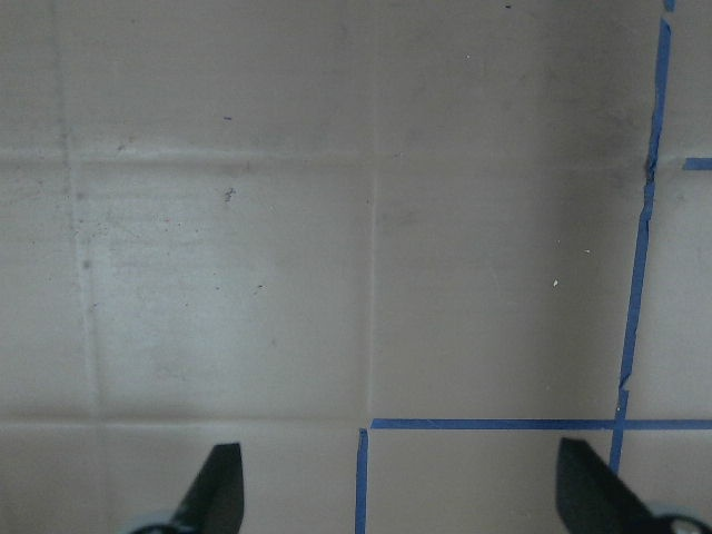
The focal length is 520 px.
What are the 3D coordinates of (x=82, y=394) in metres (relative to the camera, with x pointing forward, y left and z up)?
(0.466, 0.249, -0.114)

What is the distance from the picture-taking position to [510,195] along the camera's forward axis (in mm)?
437

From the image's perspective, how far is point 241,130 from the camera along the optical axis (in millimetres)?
423

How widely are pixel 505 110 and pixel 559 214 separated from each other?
99 millimetres

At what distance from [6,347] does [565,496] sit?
1.594ft

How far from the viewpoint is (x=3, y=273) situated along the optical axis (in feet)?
1.454

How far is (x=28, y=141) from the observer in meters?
0.422

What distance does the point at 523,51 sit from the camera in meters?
0.413

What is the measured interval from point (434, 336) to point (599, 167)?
20.0cm

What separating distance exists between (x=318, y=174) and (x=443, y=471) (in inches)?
11.84

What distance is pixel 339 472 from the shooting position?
49.0cm

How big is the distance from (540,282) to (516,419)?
13.3 centimetres

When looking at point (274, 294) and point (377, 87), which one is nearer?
point (377, 87)

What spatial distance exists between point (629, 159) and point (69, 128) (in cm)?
46.3

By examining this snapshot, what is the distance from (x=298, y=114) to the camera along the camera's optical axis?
0.421 metres

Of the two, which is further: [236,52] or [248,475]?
[248,475]

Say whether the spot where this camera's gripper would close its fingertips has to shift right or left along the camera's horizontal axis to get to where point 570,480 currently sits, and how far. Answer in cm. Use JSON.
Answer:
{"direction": "right", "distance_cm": 4.4}

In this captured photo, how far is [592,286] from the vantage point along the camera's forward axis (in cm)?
45.4

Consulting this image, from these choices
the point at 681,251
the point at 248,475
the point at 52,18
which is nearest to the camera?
the point at 52,18

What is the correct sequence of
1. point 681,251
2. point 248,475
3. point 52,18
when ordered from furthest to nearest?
point 248,475, point 681,251, point 52,18

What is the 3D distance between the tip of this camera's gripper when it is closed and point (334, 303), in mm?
297

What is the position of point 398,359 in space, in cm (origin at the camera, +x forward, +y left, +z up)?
(46.6, -3.7, -8.2)

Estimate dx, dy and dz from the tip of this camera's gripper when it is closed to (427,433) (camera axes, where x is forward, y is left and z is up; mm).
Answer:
(322, -53, -96)

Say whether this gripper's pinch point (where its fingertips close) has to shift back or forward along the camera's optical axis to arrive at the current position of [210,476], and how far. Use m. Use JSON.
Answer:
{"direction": "back", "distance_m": 0.036}

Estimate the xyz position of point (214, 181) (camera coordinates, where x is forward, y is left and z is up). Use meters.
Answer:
(0.431, 0.120, 0.073)

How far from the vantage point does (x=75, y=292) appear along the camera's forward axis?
447mm
